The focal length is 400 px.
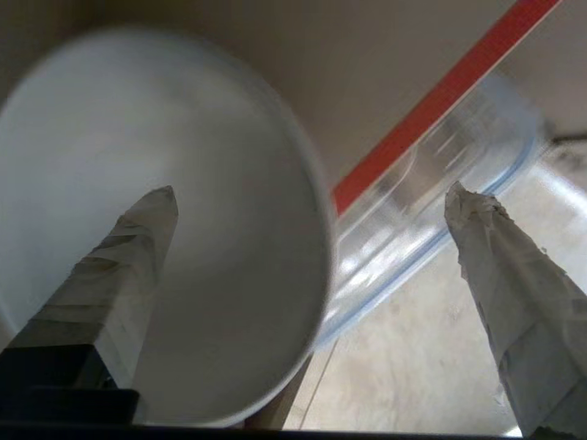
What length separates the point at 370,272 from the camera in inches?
14.07

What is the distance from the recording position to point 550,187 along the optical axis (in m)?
0.580

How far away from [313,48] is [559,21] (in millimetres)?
193

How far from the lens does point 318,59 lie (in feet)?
0.482

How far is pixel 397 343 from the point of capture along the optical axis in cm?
67.1

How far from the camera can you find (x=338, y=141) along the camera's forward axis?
0.150 m

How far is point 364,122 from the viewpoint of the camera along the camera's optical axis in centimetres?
14.7

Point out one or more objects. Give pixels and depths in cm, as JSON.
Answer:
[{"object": "dish", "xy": [92, 152], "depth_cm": 14.1}]

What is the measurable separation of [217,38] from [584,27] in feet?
0.711

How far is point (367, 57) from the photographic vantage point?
14.4cm

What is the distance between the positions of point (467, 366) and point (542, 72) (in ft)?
1.626

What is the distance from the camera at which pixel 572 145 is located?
0.391m

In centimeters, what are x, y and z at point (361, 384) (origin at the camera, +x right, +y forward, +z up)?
(12.0, 69.9, -29.5)

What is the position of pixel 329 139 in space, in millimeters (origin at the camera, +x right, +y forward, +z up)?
(14, 150, 31)

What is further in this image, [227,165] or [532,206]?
[532,206]

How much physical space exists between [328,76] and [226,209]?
6.4 cm

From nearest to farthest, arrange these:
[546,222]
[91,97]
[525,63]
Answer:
[91,97]
[525,63]
[546,222]

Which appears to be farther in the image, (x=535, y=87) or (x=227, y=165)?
(x=535, y=87)
